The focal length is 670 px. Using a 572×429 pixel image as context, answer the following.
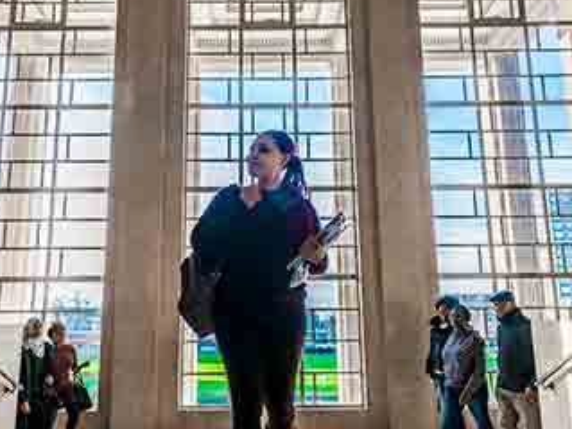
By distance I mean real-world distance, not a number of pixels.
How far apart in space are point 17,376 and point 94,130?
5127 mm

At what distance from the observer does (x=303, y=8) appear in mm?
11259

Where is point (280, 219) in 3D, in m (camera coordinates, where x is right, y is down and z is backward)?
(-0.03, 0.02, -2.59)

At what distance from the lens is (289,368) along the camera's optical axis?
2.63 meters

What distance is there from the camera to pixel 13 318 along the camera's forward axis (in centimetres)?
1016

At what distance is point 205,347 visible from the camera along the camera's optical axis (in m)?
10.1

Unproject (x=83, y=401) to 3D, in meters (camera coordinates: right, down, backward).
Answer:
(-2.49, 2.27, -8.17)

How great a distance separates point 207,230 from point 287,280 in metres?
0.36

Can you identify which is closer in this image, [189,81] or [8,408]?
[8,408]

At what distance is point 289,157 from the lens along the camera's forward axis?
9.03 feet

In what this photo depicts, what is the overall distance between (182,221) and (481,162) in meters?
4.87

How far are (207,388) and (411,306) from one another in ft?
10.6

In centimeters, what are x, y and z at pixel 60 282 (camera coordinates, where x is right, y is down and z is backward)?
(-350, 104, -1021)

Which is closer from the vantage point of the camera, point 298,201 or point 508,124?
point 298,201

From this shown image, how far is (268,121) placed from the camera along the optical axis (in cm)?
1082

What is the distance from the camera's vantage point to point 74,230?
10.5m

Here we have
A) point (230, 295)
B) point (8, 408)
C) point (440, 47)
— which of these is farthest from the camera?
point (440, 47)

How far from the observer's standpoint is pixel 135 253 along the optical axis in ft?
32.4

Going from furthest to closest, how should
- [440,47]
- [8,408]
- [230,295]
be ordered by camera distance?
[440,47], [8,408], [230,295]

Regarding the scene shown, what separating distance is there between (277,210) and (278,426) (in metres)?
0.94

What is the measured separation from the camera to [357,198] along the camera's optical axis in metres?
10.4

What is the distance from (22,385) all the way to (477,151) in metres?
7.55

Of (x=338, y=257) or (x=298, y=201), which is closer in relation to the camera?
(x=298, y=201)
